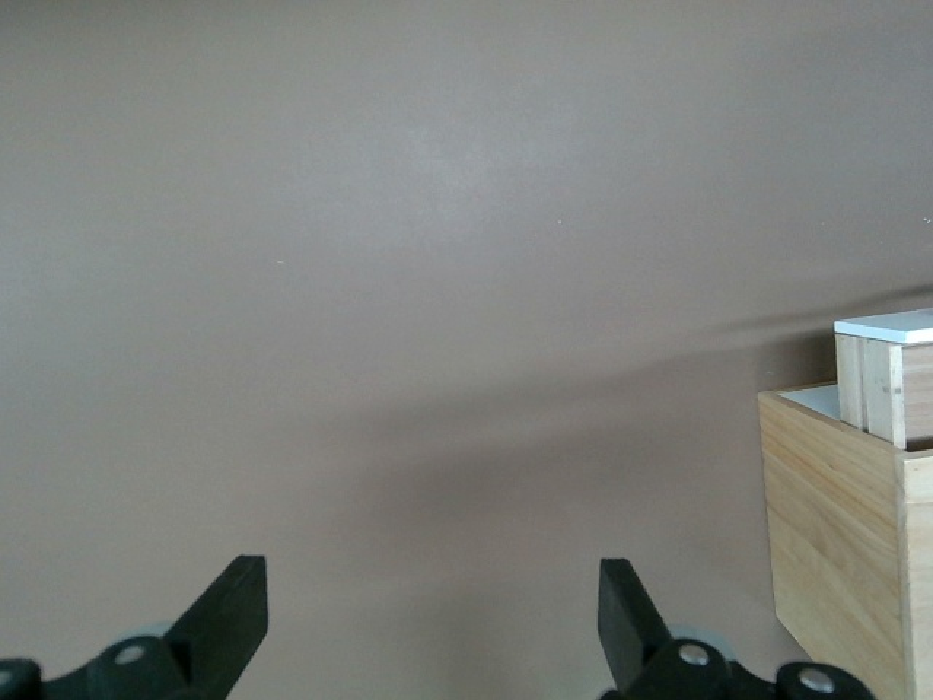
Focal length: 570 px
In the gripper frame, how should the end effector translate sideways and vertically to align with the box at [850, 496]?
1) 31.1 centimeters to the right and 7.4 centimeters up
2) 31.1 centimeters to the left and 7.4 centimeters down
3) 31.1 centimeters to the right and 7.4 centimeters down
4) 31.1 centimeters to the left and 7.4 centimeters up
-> 3
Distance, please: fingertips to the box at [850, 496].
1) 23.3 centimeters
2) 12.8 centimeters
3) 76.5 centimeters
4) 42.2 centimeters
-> 4
